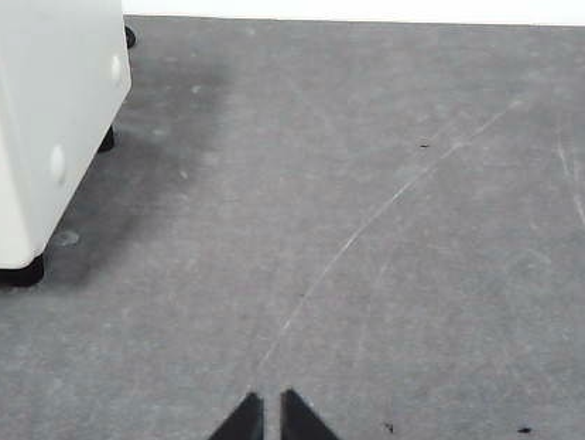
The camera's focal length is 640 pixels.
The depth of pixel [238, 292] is 12.1in.
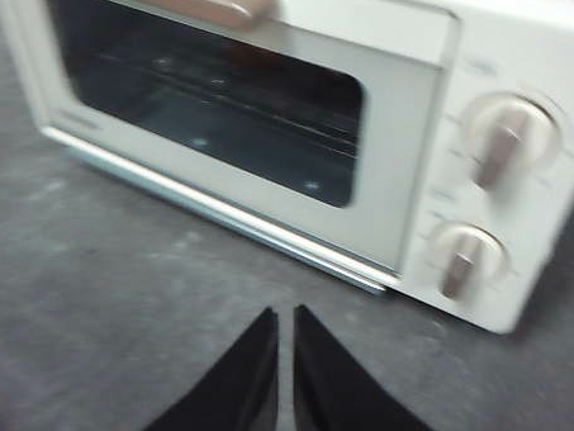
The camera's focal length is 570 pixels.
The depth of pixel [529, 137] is 9.0in.
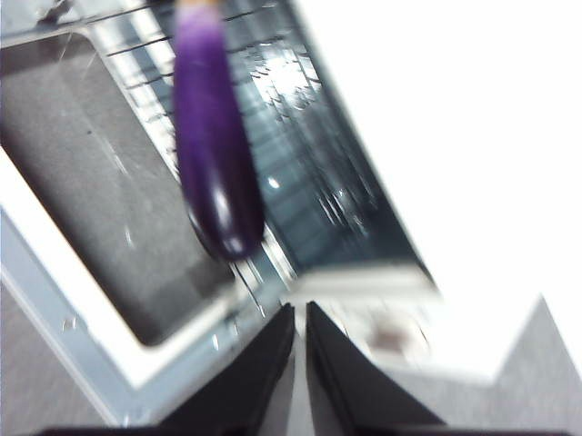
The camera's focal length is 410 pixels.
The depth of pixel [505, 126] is 11.1in.
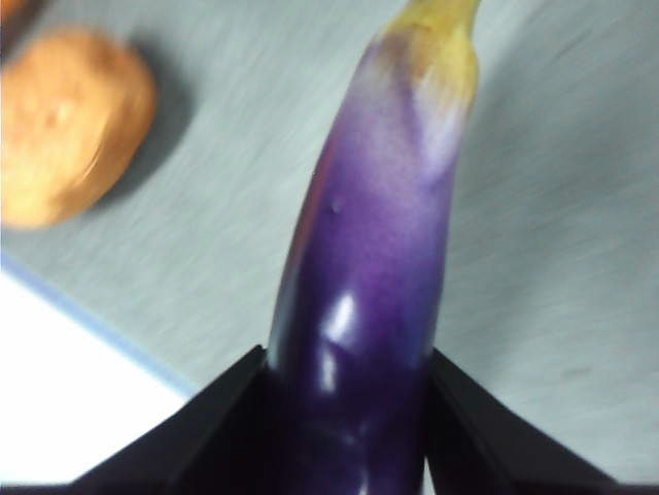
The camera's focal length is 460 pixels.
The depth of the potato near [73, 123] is 7.7in.
